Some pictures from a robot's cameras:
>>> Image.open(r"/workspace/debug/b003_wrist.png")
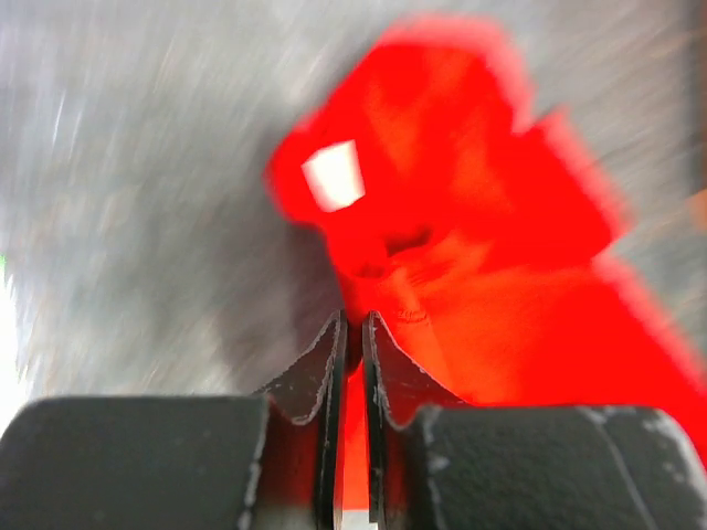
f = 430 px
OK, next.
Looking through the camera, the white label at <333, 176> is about twenty-three centimetres away.
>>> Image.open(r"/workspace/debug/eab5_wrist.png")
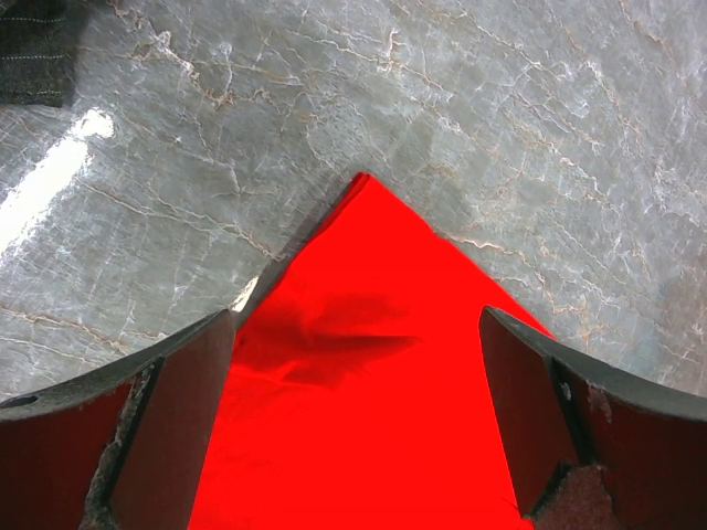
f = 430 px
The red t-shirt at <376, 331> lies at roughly twenty-four centimetres from the camera.
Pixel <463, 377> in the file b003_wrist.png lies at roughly twenty-four centimetres from the camera.
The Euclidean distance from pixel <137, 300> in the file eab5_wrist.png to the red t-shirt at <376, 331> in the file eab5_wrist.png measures twelve centimetres.
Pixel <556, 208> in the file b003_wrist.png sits twenty-seven centimetres from the camera.
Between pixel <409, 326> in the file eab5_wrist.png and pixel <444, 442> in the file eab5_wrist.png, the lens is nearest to pixel <409, 326> in the file eab5_wrist.png.
